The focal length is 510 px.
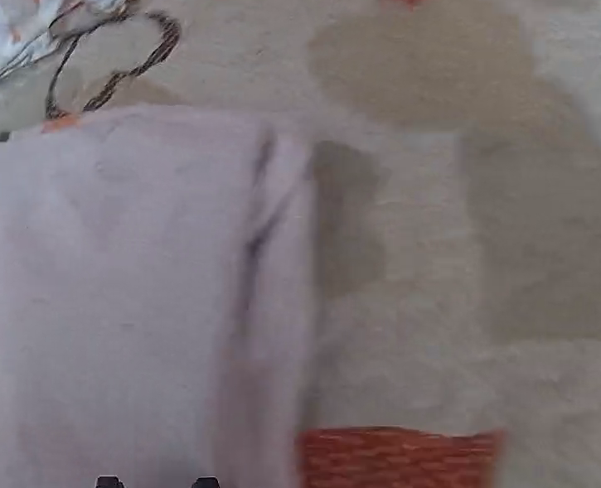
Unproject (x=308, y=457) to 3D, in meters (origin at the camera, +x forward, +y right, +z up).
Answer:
(0.147, 0.005, -0.064)

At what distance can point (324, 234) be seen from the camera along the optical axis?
19.3cm

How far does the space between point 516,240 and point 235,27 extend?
0.19 meters

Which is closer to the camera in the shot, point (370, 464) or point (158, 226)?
point (370, 464)

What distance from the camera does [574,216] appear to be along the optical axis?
0.18m

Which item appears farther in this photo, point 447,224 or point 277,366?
point 447,224

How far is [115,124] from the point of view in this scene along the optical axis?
0.705 ft

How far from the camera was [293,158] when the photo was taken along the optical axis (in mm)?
179

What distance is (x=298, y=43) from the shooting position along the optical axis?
0.843 ft

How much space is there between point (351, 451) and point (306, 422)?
1.8cm

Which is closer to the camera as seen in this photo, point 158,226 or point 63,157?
point 158,226

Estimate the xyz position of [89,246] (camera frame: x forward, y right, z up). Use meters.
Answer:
(0.166, -0.072, 0.001)

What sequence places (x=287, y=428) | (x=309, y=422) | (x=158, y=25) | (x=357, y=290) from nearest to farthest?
(x=287, y=428) < (x=309, y=422) < (x=357, y=290) < (x=158, y=25)

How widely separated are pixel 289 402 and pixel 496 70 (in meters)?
0.18

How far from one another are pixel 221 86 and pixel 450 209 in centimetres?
13.1

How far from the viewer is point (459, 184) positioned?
194 millimetres

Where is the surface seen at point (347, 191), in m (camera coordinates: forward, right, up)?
(0.202, 0.019, 0.021)

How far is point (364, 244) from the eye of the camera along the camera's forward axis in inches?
7.41

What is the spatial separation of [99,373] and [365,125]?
0.492ft

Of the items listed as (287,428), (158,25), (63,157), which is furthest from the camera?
(158,25)

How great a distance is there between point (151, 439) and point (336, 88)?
0.580ft

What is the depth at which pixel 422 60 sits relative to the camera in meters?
0.23

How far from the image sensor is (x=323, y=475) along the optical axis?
0.470 ft
